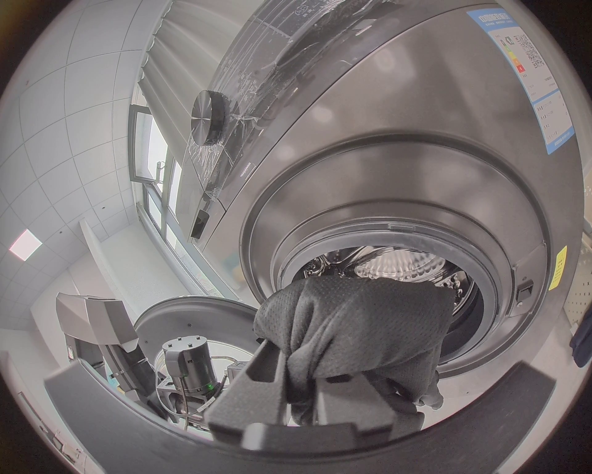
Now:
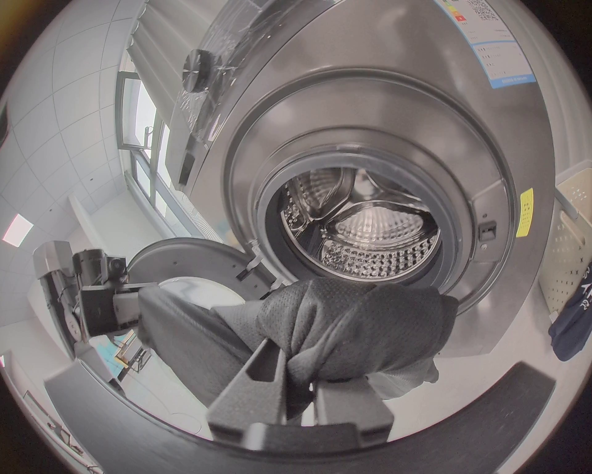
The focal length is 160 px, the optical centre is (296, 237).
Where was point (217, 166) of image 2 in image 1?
[235, 229]
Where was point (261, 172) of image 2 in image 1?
[285, 239]
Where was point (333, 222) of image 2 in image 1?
[352, 266]
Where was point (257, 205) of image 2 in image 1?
[282, 273]
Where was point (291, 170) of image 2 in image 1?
[322, 246]
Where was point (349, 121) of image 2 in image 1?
[392, 193]
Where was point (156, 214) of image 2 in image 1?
[166, 246]
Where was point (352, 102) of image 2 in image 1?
[397, 172]
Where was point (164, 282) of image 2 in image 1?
[178, 341]
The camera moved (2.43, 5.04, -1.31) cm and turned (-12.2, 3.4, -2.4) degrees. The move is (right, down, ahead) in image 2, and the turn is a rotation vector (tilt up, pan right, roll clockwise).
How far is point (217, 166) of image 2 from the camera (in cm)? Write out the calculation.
Match in image 1: (235, 229)
Lens distortion: too large to triangulate
Estimated depth: about 22.7 cm
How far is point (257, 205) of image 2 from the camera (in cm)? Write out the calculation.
Match in image 1: (282, 273)
Lens distortion: small
Corrected for the turn = (282, 273) rotated by (12.2, -3.4, 2.4) degrees = (272, 238)
Shift in y = 238 - 205 = 33 px
Pixels from centre = 238 - 237 = 1 px
Depth = (focal length * move down - pixels from centre * move ahead) / shift = (160 * 5.04 - 1 * (-1.31)) / 33 = (806.4 - (-1.31)) / 33 = 807.71 / 33 = 24.5 cm
